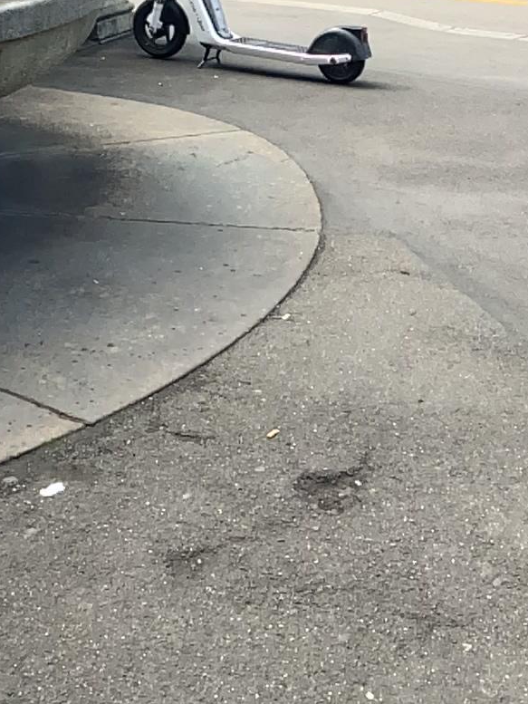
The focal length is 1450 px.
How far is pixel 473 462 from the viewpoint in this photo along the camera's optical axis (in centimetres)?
321

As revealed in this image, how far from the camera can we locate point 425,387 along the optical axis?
3566mm

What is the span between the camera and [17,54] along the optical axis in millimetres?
3982

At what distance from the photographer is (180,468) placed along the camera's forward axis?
3154 millimetres

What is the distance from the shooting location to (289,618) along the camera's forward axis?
2.65 metres

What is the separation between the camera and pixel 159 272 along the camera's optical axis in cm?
418

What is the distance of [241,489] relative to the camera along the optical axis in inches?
121

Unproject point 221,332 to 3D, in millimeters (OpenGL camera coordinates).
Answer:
(-109, 50, -3798)

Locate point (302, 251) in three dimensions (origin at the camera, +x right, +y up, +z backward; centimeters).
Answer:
(12, 30, -439)

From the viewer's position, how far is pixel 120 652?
2.55 metres

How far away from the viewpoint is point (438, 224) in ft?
15.3
